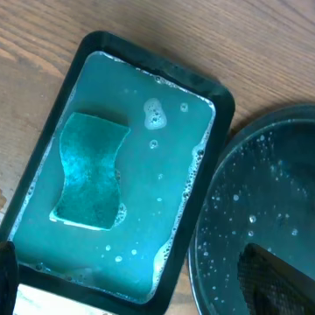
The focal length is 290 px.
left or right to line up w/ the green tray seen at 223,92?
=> right
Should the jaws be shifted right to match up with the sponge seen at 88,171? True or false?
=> false
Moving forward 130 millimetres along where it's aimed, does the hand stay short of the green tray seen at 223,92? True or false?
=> true
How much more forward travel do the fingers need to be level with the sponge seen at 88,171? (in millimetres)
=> ~195 millimetres
